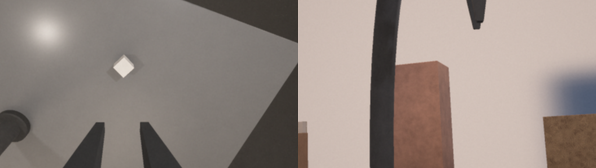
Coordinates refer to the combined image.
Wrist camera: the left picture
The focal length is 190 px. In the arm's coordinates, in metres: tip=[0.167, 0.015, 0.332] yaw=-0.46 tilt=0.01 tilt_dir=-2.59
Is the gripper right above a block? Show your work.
Block: pixel (123, 65)
Spot straight below the gripper: (123, 53)
Offset right in the image: about 0.001 m
Offset up in the image: about -0.020 m
Image right, in the arm's axes = (cos(yaw), sin(yaw)) = (cos(-0.46), sin(-0.46)) = (0.896, -0.444)
Image up, in the arm's axes = (-sin(yaw), cos(yaw)) = (0.444, 0.896)
Move = offset right * image right + offset up * image up = 0.001 * (0.896, -0.444) + (-0.020) * (0.444, 0.896) = (-0.008, -0.018) m
Goal = tip + move = (0.167, 0.015) + (-0.008, -0.018) = (0.159, -0.003) m
Length of the move = sqrt((-0.008)^2 + (-0.018)^2) = 0.01970 m
Lined up (within 0.02 m)? 0.01970 < 0.02, so yes
